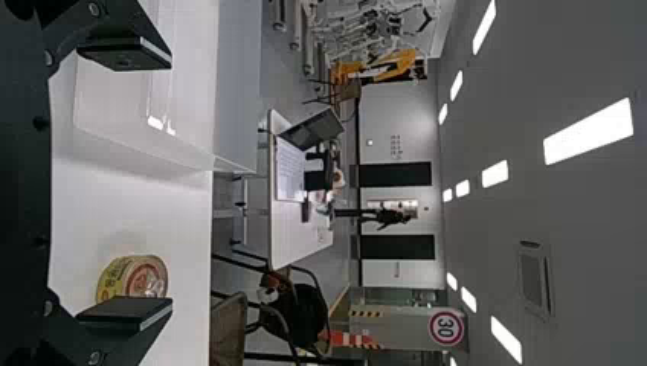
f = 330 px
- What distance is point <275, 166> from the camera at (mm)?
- 1208 millimetres.
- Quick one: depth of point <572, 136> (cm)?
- 286.8 centimetres.
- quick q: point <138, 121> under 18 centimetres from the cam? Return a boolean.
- False
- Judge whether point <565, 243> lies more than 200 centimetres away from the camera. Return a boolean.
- True
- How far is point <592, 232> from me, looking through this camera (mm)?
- 2631 millimetres.
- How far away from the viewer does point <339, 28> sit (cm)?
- 453.2 centimetres.
